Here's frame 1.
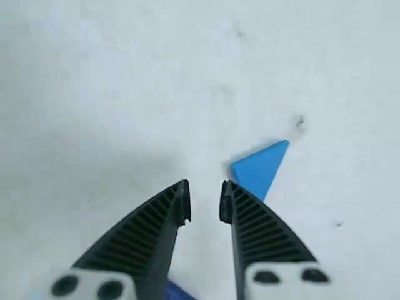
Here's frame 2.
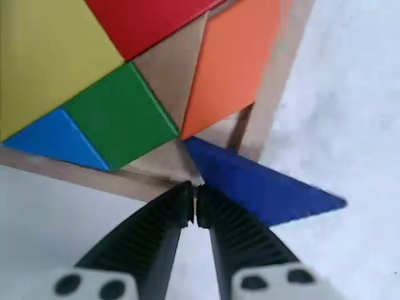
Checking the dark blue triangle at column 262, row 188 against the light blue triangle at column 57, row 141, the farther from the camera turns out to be the light blue triangle.
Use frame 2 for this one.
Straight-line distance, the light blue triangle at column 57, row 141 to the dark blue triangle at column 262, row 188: 0.10 m.
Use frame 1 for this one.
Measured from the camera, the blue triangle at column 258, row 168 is 0.17 m away.
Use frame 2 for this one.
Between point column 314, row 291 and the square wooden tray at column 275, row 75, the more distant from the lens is the square wooden tray at column 275, row 75.
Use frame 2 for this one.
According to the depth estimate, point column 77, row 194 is 0.15 m from the camera.
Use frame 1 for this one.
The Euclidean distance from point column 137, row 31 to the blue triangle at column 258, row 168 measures 0.10 m.
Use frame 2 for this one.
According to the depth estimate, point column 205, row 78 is 0.13 m from the camera.
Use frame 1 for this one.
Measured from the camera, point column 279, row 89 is 0.17 m away.
